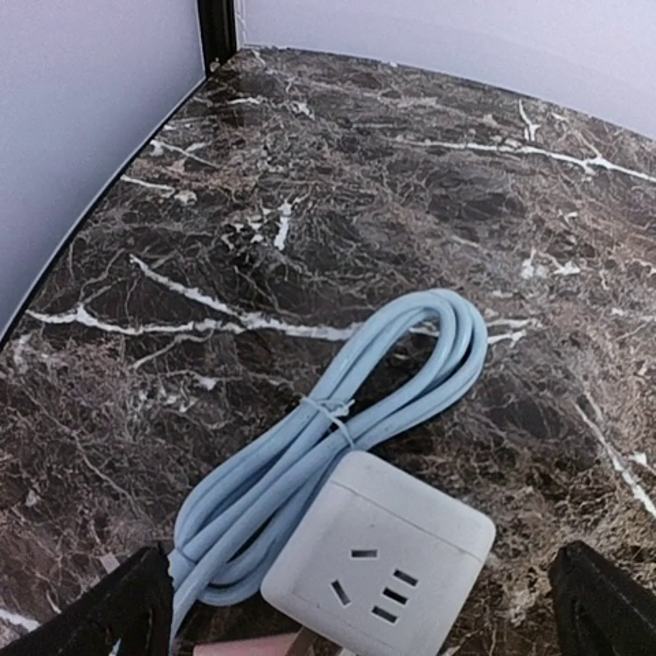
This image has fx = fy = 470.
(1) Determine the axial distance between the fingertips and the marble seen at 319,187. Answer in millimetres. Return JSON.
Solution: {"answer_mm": 243}
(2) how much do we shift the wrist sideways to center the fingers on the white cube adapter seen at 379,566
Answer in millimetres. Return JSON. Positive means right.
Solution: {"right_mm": 4}
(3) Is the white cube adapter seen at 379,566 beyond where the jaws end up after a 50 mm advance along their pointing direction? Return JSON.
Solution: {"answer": false}
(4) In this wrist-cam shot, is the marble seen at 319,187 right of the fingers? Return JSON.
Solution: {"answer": false}
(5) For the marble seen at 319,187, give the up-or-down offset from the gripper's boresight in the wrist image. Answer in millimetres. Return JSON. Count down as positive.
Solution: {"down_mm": -52}
